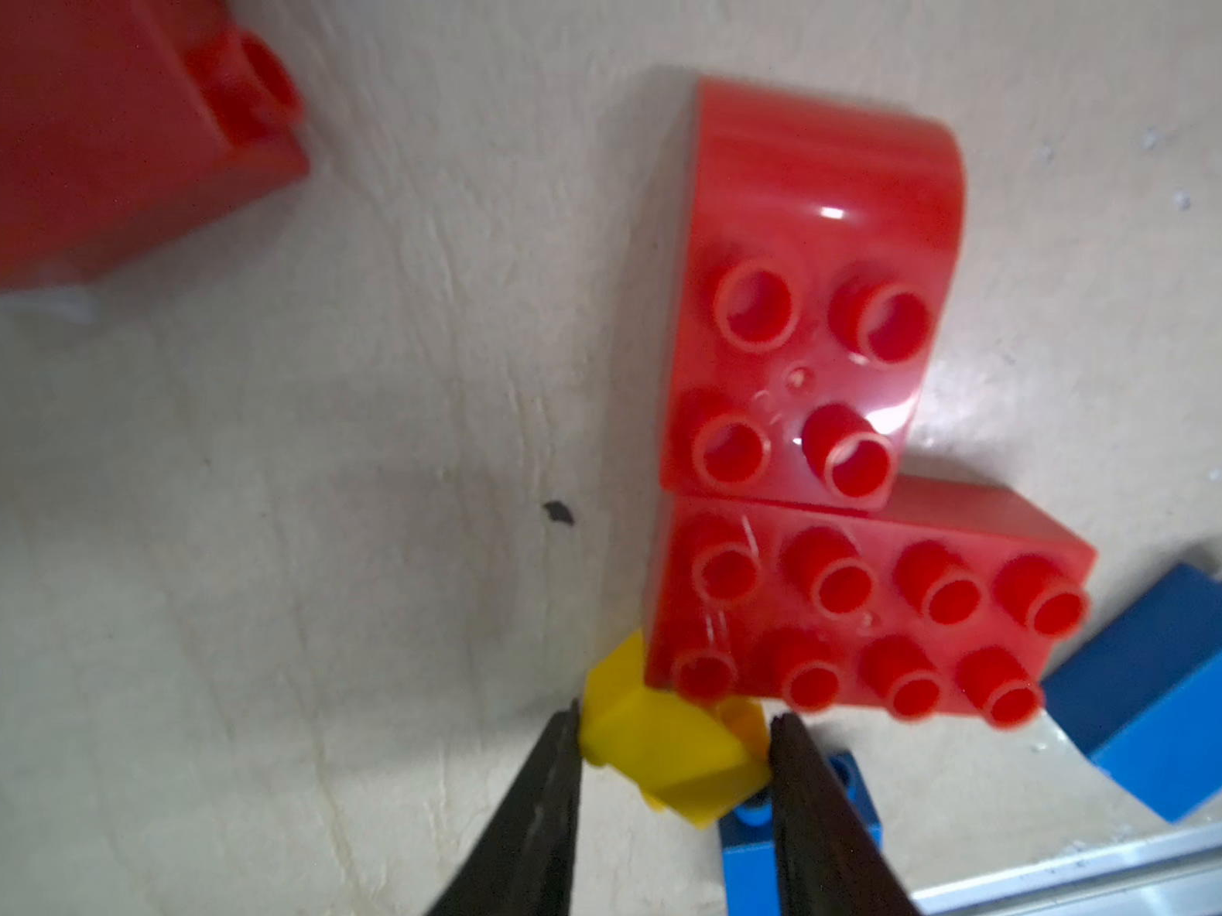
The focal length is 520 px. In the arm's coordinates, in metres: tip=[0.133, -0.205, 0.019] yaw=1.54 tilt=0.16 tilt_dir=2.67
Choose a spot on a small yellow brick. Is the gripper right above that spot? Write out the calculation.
Small yellow brick: at (672, 760)
Spot straight below the gripper: (678, 750)
Error right in the picture ≈ -0.002 m
Error up in the picture ≈ 0.009 m
Picture right, in the arm's axes = (cos(yaw), sin(yaw)) = (cos(1.54), sin(1.54)) = (0.031, 1.000)
Picture up, in the arm's axes = (-sin(yaw), cos(yaw)) = (-1.000, 0.031)
Move = error right × picture right + error up × picture up = -0.002 × (0.031, 1.000) + 0.009 × (-1.000, 0.031) = (-0.009, -0.002) m
Target = tip + move = (0.133, -0.205) + (-0.009, -0.002) = (0.124, -0.207) m
Length of the move = √((-0.009)² + (-0.002)²) = 0.009 m
Lined up (within 0.02 m)? 0.009 < 0.02, so yes
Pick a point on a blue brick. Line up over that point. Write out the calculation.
Blue brick: at (747, 852)
Spot straight below the gripper: (678, 750)
Error right in the picture ≈ 0.013 m
Error up in the picture ≈ -0.021 m
Picture right, in the arm's axes = (cos(yaw), sin(yaw)) = (cos(1.54), sin(1.54)) = (0.031, 1.000)
Picture up, in the arm's axes = (-sin(yaw), cos(yaw)) = (-1.000, 0.031)
Move = error right × picture right + error up × picture up = 0.013 × (0.031, 1.000) + (-0.021) × (-1.000, 0.031) = (0.021, 0.012) m
Target = tip + move = (0.133, -0.205) + (0.021, 0.012) = (0.154, -0.193) m
Length of the move = √(0.021² + 0.012²) = 0.024 m
Already lined up (within 0.02 m)? 0.024 ≥ 0.02, so no
